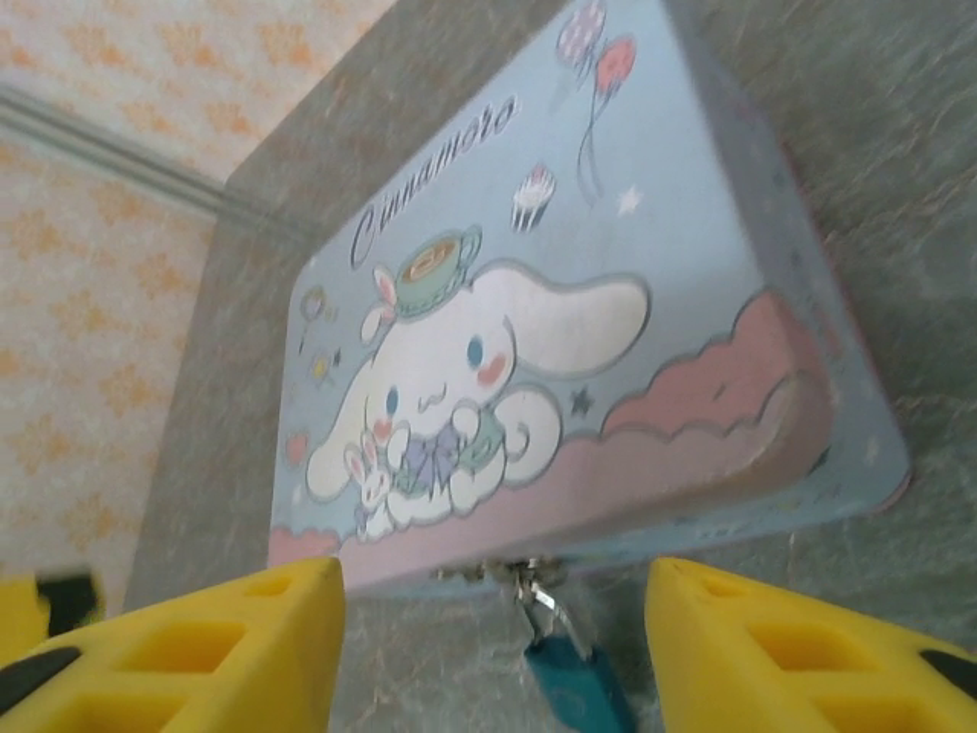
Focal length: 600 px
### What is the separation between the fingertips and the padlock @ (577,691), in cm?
roughly 8.6 centimeters

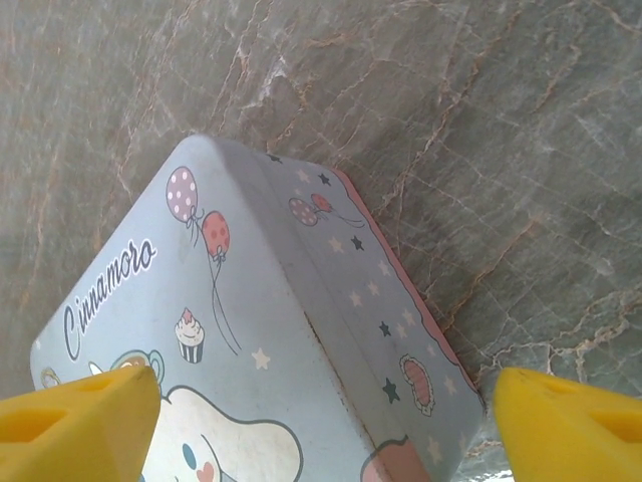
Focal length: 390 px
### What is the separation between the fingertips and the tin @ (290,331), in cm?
roughly 1.6 centimeters

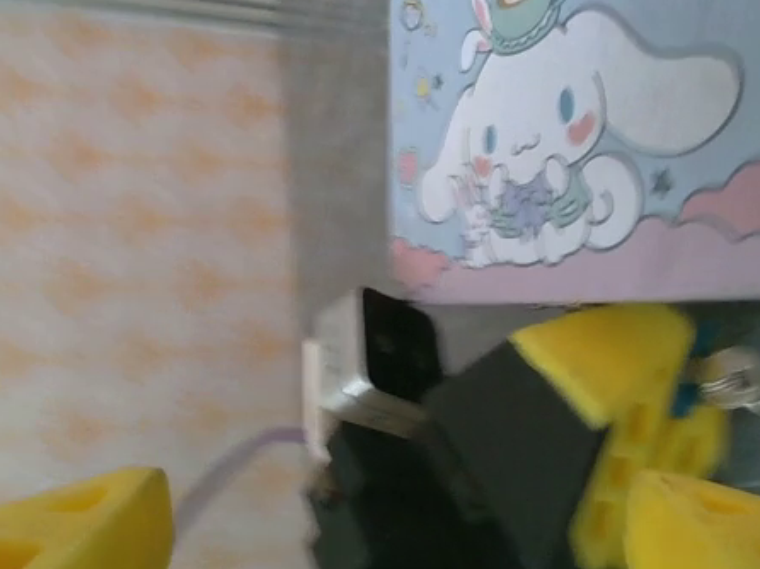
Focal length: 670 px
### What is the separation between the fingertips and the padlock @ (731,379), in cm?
roughly 10.3 centimeters

